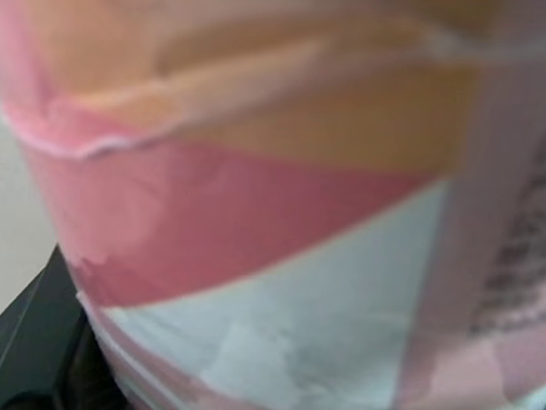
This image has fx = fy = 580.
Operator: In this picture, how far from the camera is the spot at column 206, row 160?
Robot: 1.9 inches
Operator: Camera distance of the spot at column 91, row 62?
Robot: 1.9 inches
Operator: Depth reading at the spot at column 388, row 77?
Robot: 1.6 inches
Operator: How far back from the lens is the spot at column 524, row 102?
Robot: 1.7 inches
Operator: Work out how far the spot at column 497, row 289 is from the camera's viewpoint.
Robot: 2.2 inches
